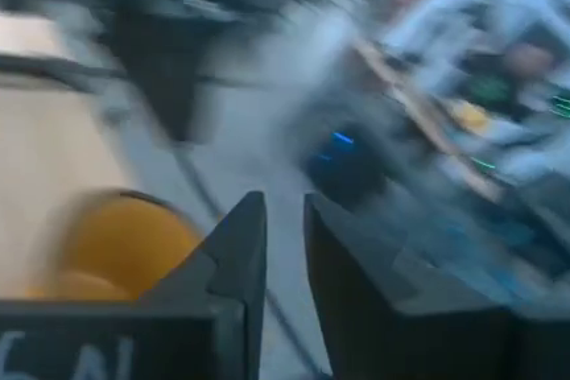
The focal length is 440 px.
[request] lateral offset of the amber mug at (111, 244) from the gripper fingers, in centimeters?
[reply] Left by 8.6 cm
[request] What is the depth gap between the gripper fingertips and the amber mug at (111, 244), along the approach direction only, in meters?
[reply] 0.132 m
